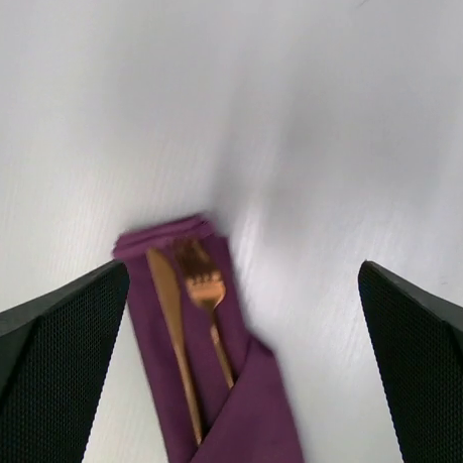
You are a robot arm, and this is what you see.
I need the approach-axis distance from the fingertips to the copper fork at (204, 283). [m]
0.064 m
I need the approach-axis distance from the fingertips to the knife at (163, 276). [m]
0.067 m
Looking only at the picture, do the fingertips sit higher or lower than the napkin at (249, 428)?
higher
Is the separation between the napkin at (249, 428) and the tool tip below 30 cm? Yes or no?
yes
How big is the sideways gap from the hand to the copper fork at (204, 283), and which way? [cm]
2.8 cm left
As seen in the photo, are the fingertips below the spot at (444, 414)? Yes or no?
no
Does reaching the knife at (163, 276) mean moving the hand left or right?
left
